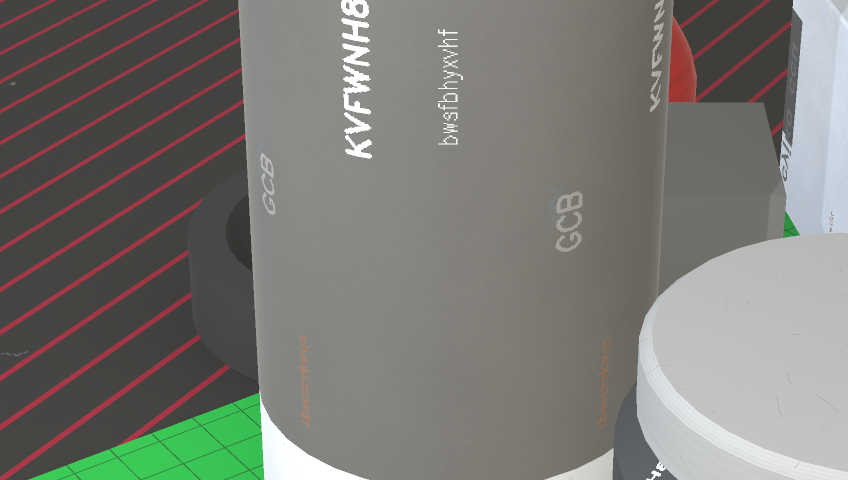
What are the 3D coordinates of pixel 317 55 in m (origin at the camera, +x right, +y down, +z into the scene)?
(-0.020, -0.035, 0.412)

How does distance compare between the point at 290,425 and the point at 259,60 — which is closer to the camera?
the point at 259,60

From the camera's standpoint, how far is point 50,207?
64.6cm

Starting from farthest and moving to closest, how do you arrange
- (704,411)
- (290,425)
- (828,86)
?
(828,86), (290,425), (704,411)

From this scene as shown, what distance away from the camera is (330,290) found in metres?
0.436

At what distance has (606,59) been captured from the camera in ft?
1.358

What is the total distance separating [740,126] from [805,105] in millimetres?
42

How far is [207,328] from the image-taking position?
1.871 feet

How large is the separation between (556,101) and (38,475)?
0.609ft

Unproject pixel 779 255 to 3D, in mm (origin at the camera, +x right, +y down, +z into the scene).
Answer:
(61, 3, 375)

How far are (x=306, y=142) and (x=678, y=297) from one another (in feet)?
0.307

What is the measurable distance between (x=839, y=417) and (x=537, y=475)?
5.08 inches

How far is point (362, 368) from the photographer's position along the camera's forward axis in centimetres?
44.1

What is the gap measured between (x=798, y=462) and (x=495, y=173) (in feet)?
0.366

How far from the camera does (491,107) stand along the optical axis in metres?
0.408

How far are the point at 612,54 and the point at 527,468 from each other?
0.299ft

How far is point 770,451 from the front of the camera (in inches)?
12.76

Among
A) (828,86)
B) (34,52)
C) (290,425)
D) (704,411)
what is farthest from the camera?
(34,52)

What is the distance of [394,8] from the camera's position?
0.399 meters

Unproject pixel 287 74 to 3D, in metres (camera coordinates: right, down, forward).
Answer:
(-0.026, -0.032, 0.420)

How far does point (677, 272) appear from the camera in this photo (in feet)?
1.811

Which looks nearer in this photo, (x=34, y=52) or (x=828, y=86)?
(x=828, y=86)

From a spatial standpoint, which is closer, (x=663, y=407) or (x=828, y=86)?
(x=663, y=407)
